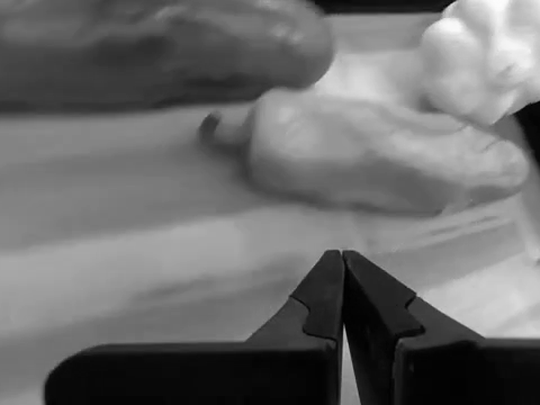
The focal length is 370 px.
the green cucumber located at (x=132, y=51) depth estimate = 125 millimetres
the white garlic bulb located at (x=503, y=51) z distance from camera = 133 millimetres
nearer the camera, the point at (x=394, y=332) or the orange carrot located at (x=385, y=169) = The point at (x=394, y=332)
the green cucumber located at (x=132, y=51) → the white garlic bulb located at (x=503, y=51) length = 137 millimetres
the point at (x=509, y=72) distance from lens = 135 millimetres
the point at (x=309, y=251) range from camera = 140 millimetres
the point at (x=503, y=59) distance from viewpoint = 134 millimetres
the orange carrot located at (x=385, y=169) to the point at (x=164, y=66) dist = 84 millimetres
